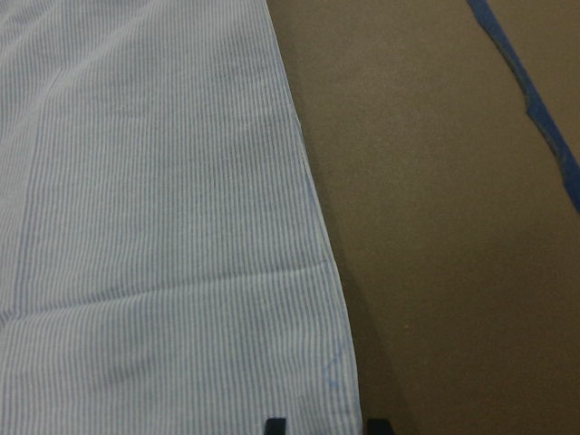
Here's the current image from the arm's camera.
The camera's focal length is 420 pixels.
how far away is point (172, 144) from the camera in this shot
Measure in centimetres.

23

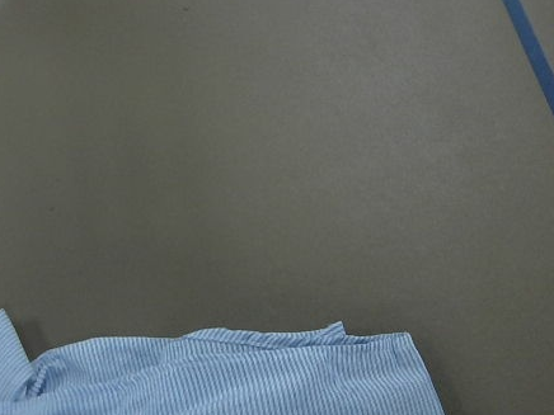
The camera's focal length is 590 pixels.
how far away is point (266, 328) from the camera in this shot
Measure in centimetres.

33

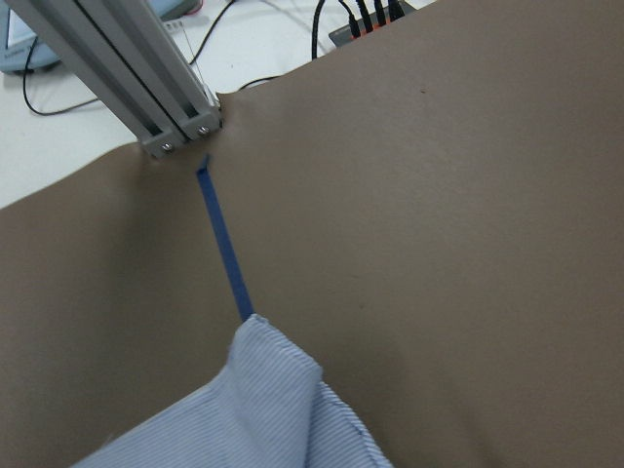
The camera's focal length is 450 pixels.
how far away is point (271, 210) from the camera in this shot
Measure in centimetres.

34

